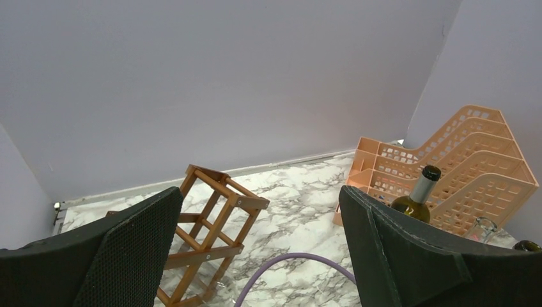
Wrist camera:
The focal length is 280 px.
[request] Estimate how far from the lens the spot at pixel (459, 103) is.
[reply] 0.870 metres
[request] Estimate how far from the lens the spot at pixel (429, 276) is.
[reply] 0.069 metres
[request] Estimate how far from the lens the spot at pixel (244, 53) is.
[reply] 0.675 metres
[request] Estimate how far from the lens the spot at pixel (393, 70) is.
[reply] 0.873 metres
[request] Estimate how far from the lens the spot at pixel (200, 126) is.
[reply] 0.754 metres
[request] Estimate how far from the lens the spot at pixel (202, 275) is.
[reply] 0.560 metres
